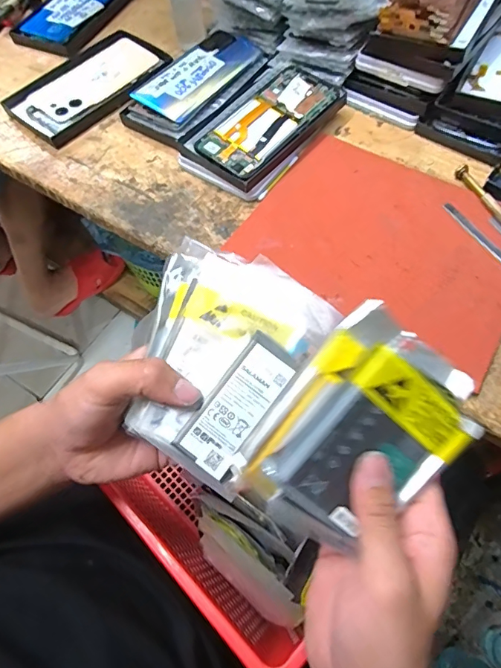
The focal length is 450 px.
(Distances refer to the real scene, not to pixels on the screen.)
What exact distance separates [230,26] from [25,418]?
0.498 metres

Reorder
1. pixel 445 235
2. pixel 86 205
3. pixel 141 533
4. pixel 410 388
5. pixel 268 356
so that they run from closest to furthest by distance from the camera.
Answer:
pixel 410 388
pixel 268 356
pixel 141 533
pixel 445 235
pixel 86 205

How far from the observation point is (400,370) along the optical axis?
0.247 m

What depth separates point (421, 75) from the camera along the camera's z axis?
45.3cm

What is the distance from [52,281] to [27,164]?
21.19 inches

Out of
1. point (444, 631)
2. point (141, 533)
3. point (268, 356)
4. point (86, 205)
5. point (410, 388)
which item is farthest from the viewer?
point (444, 631)

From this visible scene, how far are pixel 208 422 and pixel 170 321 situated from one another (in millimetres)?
69

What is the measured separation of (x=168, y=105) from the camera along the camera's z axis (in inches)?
19.69

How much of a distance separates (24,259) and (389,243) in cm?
79.8

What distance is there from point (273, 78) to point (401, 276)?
27.0 cm

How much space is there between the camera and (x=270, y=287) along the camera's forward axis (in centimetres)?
29.4

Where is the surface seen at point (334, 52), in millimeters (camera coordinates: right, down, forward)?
(90, -300, 482)

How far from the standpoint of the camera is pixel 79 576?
32.2cm

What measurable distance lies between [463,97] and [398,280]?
0.211 meters

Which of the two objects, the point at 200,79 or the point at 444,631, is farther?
the point at 444,631

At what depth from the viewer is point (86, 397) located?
262mm

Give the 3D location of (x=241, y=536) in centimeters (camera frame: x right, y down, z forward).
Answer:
(-0.7, 14.9, 33.3)

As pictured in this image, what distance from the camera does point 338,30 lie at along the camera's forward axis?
46.5cm

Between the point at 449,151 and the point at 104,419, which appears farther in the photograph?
the point at 449,151

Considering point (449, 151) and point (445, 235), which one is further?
point (449, 151)

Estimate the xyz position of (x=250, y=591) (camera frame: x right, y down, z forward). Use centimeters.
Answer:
(0.0, 17.9, 31.5)

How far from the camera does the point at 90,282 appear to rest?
1046 mm

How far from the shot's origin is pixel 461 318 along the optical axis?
383mm
